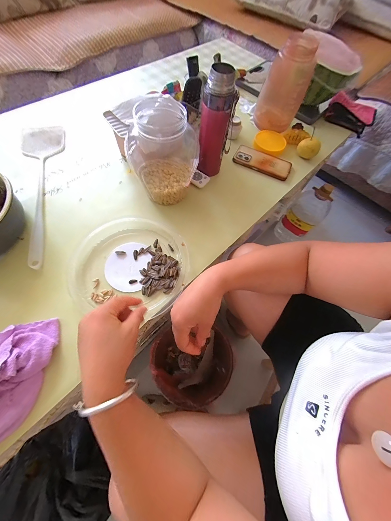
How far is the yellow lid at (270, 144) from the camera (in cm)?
58.8
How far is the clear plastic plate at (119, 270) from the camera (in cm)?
40.1
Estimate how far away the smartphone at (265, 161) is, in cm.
56.1
